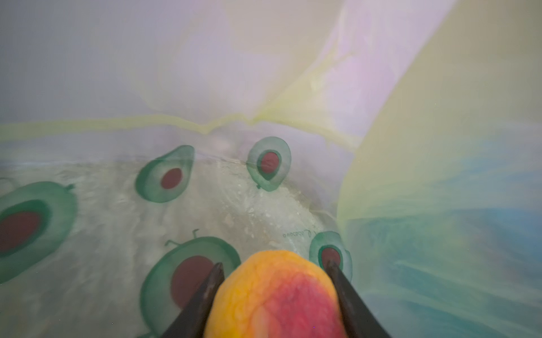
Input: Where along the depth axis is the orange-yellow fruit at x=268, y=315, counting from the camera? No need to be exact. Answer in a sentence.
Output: The depth is 6 cm.
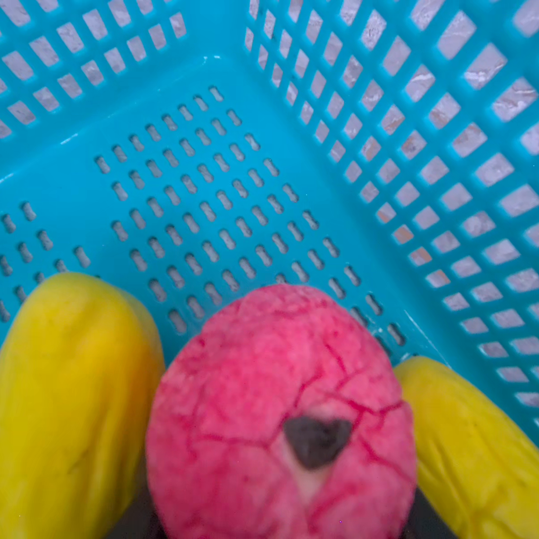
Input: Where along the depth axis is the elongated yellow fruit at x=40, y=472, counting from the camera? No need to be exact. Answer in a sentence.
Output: The depth is 7 cm.
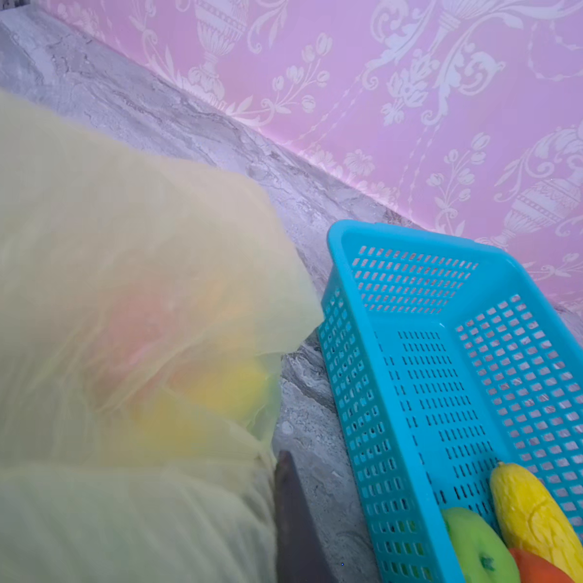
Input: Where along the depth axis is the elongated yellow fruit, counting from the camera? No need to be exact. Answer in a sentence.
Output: The depth is 27 cm.
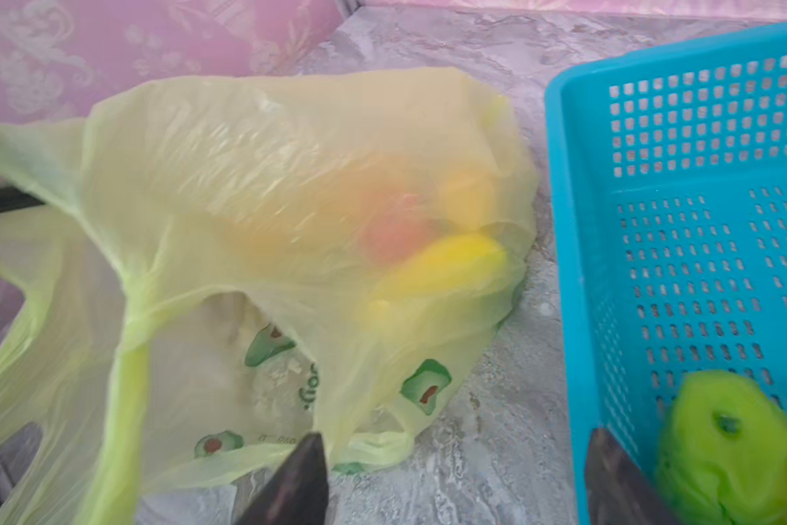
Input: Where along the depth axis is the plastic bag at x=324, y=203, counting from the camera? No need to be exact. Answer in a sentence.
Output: The depth is 26 cm.
